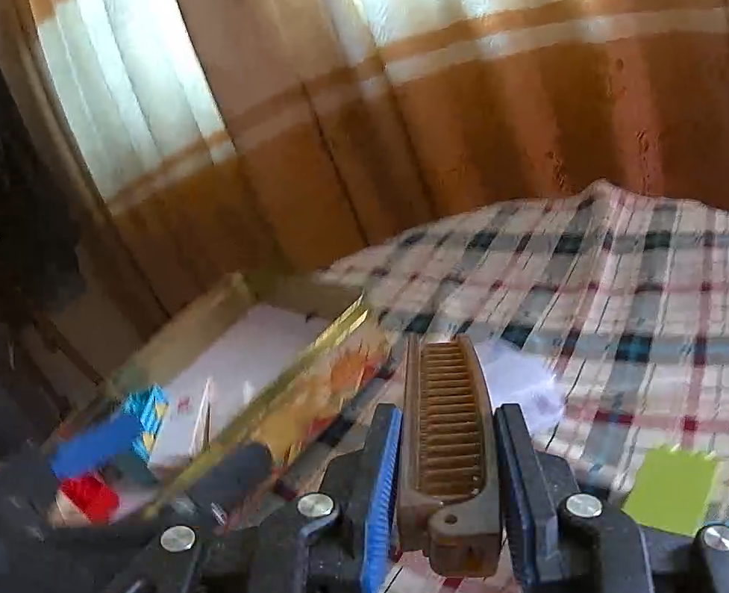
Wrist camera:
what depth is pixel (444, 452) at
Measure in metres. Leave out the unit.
0.103

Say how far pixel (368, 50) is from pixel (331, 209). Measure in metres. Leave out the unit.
0.305

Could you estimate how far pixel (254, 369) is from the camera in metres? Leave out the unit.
0.360

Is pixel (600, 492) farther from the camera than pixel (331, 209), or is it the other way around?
pixel (331, 209)

